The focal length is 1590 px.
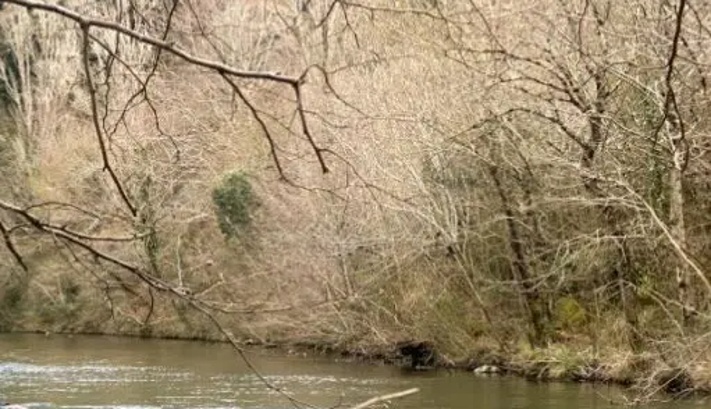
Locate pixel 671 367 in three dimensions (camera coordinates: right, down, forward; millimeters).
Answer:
(4538, 2346, 22717)

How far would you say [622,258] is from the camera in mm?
27487

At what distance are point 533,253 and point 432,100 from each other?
340cm

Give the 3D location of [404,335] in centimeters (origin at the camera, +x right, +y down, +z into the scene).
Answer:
(97, 261, 3151)

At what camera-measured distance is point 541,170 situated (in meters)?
27.7

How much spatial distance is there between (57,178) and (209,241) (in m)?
8.21

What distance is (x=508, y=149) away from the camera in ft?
91.2

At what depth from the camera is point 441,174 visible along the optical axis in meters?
29.2

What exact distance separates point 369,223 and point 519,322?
3655 mm

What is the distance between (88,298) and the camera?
46.6m

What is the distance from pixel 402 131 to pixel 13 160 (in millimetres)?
25578

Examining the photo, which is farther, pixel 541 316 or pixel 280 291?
pixel 280 291

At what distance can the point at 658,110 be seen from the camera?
2237cm

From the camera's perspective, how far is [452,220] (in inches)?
1155

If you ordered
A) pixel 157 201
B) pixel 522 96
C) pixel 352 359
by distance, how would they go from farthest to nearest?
pixel 157 201 → pixel 352 359 → pixel 522 96

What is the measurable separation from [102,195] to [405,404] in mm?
23800

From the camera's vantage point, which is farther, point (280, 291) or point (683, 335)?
point (280, 291)

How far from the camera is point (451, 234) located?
95.9 feet

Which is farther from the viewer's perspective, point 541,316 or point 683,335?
point 541,316

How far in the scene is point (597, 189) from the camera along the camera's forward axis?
25.8 metres

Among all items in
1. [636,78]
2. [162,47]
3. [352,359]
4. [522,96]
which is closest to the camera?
[162,47]

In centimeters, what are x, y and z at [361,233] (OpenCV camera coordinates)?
(11, 57, 3171)

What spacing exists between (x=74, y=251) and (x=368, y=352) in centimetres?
2930
